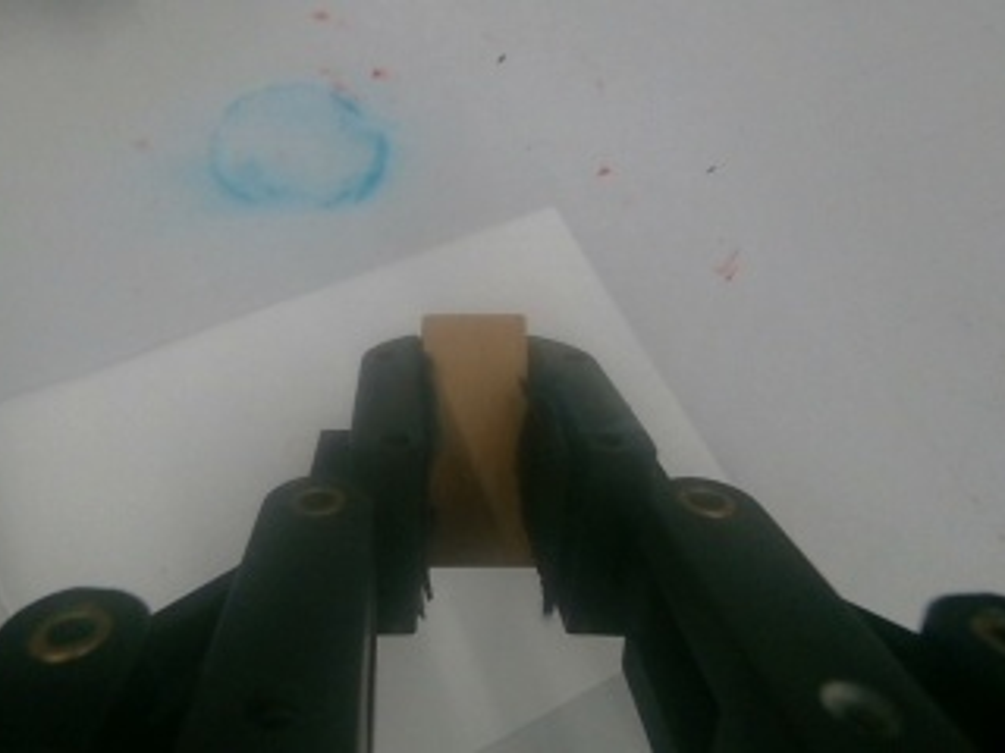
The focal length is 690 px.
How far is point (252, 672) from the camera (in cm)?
5.2
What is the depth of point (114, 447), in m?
0.149
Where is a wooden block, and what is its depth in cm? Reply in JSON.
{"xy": [475, 346], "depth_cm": 9.7}
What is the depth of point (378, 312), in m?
0.168
